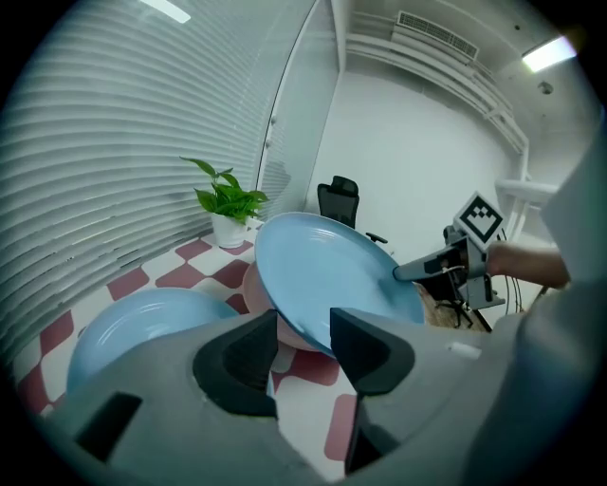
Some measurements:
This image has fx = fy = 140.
Does the held plate @ column 332, row 274 or the pink plate @ column 249, row 289 sit farther from the camera? Reply in plain English. Answer: Given the held plate @ column 332, row 274 and the pink plate @ column 249, row 289, the farther one from the lens is the pink plate.
how far the held plate @ column 332, row 274 from the pink plate @ column 249, row 289
Reply in plain English. Answer: The held plate @ column 332, row 274 and the pink plate @ column 249, row 289 are 14.0 cm apart.
Which one is closer up, the surface at column 274, row 346 or the surface at column 292, row 223? Reply in plain English. Answer: Checking the surface at column 274, row 346 against the surface at column 292, row 223, the one with less depth is the surface at column 274, row 346.
Please compute the straight-line distance between the surface at column 220, row 309 and the surface at column 296, row 154. Reply in plain English. Answer: The segment joining the surface at column 220, row 309 and the surface at column 296, row 154 has a length of 104.6 cm.
Looking at this photo, what's the depth of the surface at column 349, row 139? Reply in plain English. Answer: The range from the camera to the surface at column 349, row 139 is 143.1 cm.
Roughly how far is the surface at column 274, row 346 from the surface at column 292, row 223 in the actual scene? Reply in plain English. Answer: Straight-line distance, the surface at column 274, row 346 to the surface at column 292, row 223: 16.0 cm.
Is the surface at column 389, row 242 at a shallower depth than the surface at column 220, row 309? Answer: nope
